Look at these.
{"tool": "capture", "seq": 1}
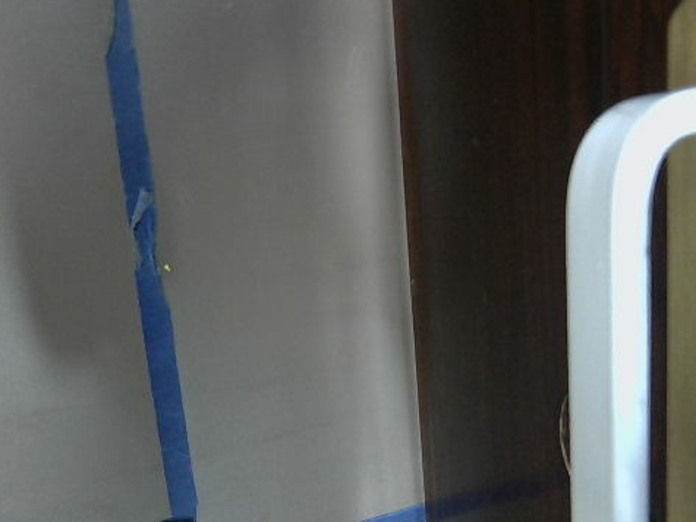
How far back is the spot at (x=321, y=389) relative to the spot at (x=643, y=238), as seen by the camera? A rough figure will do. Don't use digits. Fourteen centimetres.
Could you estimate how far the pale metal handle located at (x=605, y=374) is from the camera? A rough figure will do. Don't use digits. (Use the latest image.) Thirteen centimetres.
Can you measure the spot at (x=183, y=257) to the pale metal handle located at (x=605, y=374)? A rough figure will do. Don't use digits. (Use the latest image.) Sixteen centimetres.
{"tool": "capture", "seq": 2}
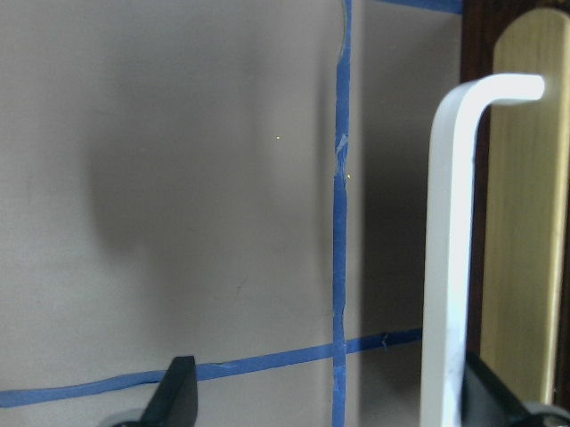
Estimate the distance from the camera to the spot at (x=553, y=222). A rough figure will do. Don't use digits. Fifteen centimetres.
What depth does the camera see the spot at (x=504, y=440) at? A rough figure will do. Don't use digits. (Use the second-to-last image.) Twenty-two centimetres.
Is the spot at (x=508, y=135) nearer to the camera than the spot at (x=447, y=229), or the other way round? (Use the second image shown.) The spot at (x=447, y=229).
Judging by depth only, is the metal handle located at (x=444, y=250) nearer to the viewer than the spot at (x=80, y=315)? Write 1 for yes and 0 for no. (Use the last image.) 1
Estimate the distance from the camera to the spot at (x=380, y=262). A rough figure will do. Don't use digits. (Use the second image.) Thirty centimetres.
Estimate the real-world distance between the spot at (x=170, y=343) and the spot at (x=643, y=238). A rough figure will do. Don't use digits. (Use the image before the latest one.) Seventeen centimetres.
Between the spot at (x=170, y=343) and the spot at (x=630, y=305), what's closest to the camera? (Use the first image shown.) The spot at (x=630, y=305).
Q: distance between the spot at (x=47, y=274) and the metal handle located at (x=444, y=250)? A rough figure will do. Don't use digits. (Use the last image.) Twenty-one centimetres.
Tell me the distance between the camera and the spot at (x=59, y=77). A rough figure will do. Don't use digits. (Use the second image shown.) Twenty-two centimetres.
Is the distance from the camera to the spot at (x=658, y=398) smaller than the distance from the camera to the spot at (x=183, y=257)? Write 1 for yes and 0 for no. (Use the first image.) 1
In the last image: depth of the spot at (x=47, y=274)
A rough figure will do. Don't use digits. Twenty-three centimetres.
